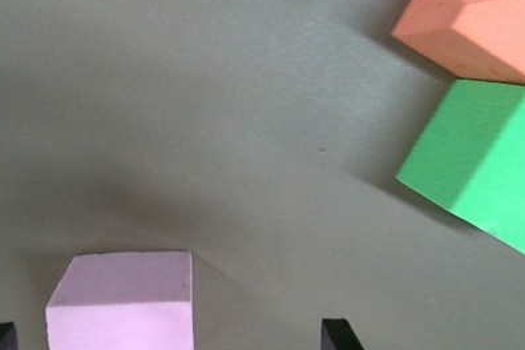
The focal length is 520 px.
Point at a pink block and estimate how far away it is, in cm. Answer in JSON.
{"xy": [118, 308], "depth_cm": 21.4}
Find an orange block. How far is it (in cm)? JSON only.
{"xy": [521, 0], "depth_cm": 19.7}
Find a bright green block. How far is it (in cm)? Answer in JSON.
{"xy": [503, 157], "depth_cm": 20.9}
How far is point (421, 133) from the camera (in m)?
0.263
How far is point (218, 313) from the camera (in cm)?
27.6
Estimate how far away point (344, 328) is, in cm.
14.0
